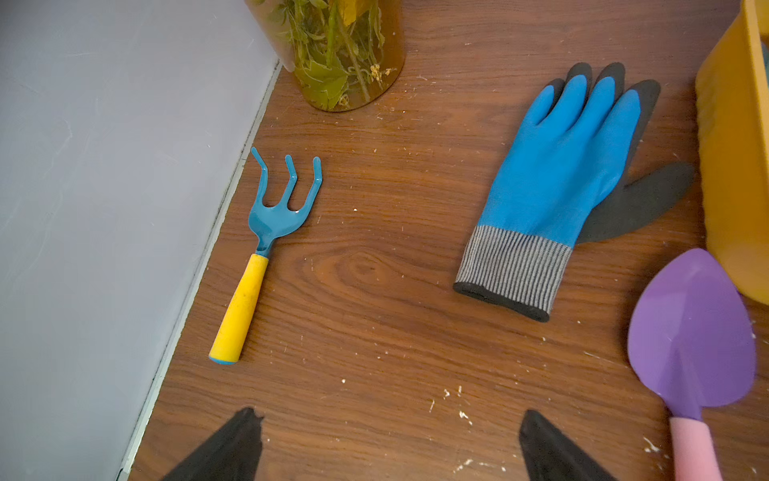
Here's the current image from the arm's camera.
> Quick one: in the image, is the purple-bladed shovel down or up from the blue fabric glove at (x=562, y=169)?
down
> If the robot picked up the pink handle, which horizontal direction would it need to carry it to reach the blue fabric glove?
left
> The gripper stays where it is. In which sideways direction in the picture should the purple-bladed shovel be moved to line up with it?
left
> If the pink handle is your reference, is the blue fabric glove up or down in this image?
up
